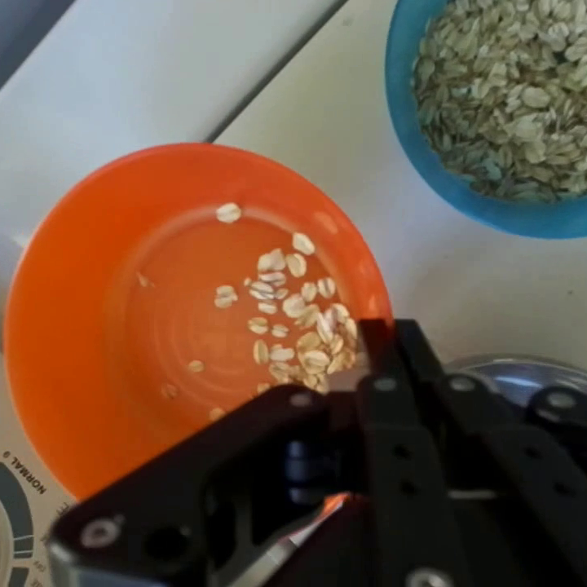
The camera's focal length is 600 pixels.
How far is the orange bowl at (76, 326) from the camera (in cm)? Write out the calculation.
Real size ~ 11.1 cm
Opposite edges: (7, 371), (346, 216)
Size in pixels = sqrt((346 - 7)**2 + (371 - 216)**2) = 373 px
Depth = focal length * real size / size in pixels = 600 * 11.1 / 373 = 17.9 cm
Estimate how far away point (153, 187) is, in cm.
17.9
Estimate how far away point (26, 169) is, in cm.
28.4
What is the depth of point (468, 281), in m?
0.26
